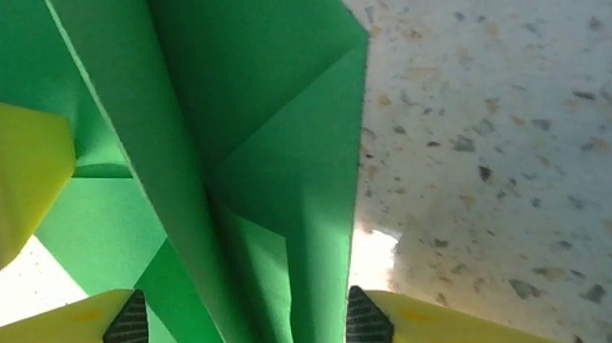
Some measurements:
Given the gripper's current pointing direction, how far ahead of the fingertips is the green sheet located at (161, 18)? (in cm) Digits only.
4.6
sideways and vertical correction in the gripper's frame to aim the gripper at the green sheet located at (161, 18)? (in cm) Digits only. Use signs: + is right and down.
-2.0, -4.6
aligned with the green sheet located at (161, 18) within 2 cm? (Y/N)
N
